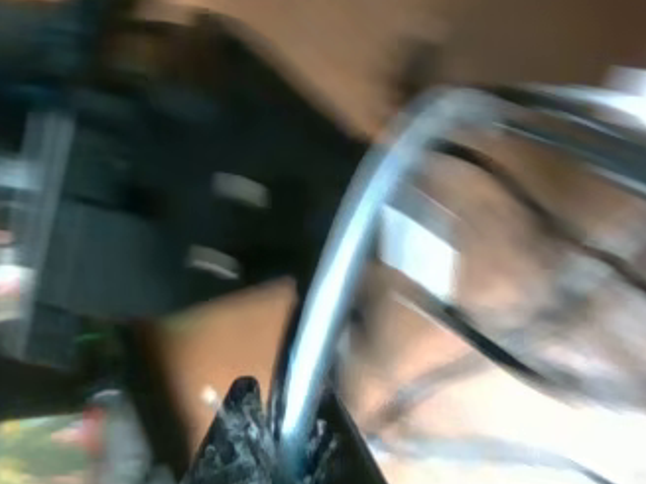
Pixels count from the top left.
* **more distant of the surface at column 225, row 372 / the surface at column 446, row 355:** The surface at column 225, row 372
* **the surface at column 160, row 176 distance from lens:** 128 mm
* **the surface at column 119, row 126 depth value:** 121 mm
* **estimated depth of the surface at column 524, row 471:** 212 mm
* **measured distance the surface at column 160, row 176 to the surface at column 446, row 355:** 145 mm
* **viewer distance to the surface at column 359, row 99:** 280 mm
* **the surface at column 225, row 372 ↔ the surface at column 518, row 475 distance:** 174 mm
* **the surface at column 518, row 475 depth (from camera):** 213 mm
